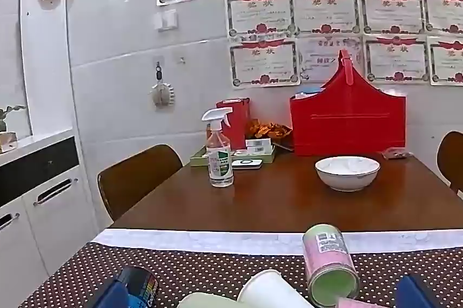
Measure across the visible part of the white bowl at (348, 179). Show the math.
Physical span: about 14.8 cm
Edges: (318, 174), (376, 174)
Span in pixels = 376 - 318 = 58 px
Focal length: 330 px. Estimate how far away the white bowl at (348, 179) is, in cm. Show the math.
Depth = focal length * physical span / span in pixels = 330 * 14.8 / 58 = 84.2 cm
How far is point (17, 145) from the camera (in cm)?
115.4
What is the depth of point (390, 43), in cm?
119.8
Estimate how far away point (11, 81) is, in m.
1.37
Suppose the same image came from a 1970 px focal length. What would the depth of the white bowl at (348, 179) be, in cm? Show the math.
Depth = focal length * physical span / span in pixels = 1970 * 14.8 / 58 = 502.7 cm
